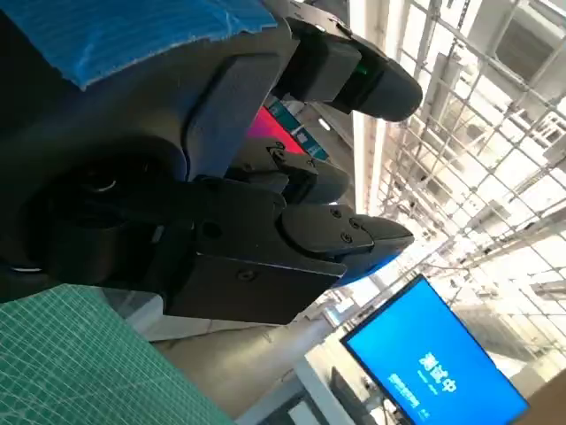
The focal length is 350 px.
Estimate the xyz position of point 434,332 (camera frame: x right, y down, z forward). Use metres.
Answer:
(0.483, 0.371, 1.088)

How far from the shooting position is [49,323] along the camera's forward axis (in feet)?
1.100

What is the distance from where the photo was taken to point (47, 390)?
0.285 metres

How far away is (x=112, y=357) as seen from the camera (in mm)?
383

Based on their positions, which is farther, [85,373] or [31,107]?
[85,373]

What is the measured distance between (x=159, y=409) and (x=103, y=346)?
3.80 inches

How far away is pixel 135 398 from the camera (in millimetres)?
370

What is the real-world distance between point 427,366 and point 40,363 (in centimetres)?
107.0

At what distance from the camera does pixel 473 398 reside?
1043 millimetres

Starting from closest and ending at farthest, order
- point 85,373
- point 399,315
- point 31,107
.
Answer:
1. point 31,107
2. point 85,373
3. point 399,315

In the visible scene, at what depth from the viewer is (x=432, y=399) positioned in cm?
104.4

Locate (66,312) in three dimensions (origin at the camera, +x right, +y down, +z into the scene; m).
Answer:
(-0.228, 0.104, 0.365)

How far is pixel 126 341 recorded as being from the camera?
0.423 m

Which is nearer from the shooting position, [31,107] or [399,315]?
[31,107]

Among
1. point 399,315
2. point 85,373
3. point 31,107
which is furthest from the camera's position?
point 399,315

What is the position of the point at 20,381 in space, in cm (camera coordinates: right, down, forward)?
(-20.5, 13.1, 27.1)

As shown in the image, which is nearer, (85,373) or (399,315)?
(85,373)

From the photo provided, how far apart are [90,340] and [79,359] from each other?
3.3 cm

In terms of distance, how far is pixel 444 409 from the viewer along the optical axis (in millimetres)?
1037

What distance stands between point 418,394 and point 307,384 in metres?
0.350

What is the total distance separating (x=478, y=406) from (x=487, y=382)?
0.261ft

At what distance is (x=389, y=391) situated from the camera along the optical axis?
3.449ft

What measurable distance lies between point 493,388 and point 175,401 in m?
1.042
